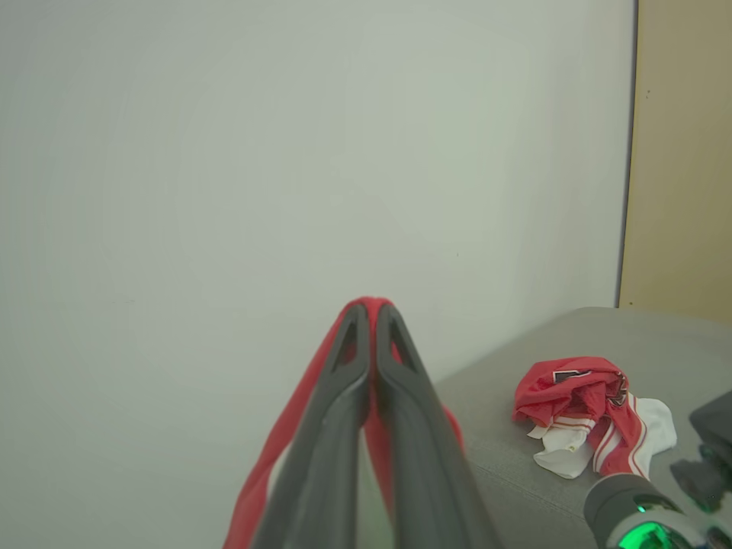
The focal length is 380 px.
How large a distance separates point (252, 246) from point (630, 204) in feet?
4.644

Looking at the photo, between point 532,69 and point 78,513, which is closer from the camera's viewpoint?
point 78,513

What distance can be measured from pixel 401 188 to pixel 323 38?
286 millimetres

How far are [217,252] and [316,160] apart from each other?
0.214 meters

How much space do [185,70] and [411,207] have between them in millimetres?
439

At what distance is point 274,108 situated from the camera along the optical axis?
54.6cm

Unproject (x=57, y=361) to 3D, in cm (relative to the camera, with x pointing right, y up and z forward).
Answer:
(-34.2, -9.6, 41.6)

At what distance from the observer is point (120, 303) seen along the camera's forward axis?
1.478ft

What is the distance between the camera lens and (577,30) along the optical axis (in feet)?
3.653

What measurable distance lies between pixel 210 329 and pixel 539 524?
1.635 ft

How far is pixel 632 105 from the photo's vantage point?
4.433 ft

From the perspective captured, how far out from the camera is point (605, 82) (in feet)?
4.216

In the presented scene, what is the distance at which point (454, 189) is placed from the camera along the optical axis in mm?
817

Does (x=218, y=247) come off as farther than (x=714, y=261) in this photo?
No

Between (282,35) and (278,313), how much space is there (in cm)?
41.6

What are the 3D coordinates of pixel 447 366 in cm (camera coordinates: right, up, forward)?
(19.1, -21.4, 86.6)

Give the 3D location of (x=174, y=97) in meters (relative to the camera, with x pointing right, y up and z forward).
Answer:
(-0.239, 0.221, 0.463)

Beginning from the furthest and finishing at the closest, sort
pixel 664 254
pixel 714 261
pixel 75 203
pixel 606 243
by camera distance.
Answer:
pixel 606 243 > pixel 664 254 > pixel 714 261 > pixel 75 203

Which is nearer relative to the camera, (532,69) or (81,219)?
(81,219)

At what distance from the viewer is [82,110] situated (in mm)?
407

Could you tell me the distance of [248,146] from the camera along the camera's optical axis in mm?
528

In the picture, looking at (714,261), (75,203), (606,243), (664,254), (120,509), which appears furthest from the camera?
(606,243)

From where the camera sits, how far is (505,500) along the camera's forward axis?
1.627 feet
